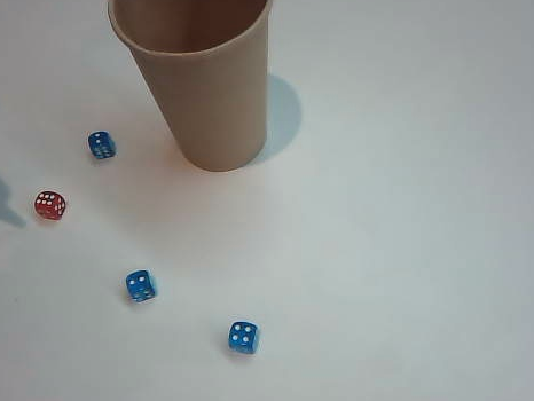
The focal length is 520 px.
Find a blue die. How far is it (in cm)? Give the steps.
Position in the image: (244, 332)
Edge pixels: (244, 322), (244, 353)
Size in pixels = 353 - 322 = 31 px
Actual size ~ 1.4 cm
Depth = focal length * actual size / size in pixels = 520 * 1.4 / 31 = 23.5 cm
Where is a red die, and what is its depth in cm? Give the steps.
Position in the image: (48, 203)
Edge pixels: (36, 198), (63, 212)
Size in pixels = sqrt((63 - 36)**2 + (212 - 198)**2) = 30 px
Actual size ~ 1.6 cm
Depth = focal length * actual size / size in pixels = 520 * 1.6 / 30 = 27.7 cm
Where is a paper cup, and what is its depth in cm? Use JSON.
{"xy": [191, 22], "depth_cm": 27.5}
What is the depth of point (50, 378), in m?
0.25
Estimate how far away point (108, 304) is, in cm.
26.5
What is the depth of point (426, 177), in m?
0.28
